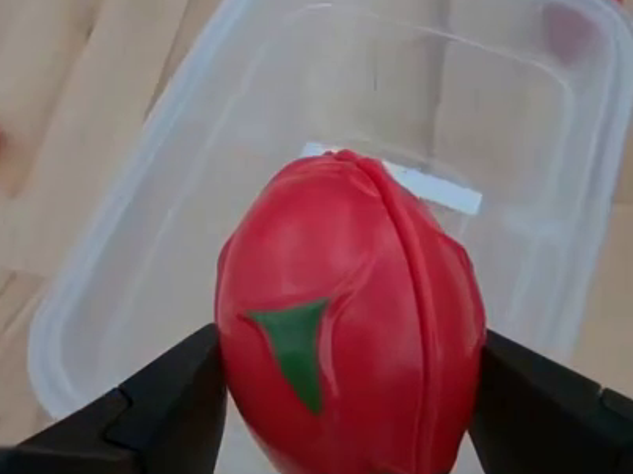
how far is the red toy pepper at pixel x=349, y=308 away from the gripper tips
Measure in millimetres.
The gap from the gripper tips to the red toy pepper at pixel x=349, y=308 is around 33 mm.

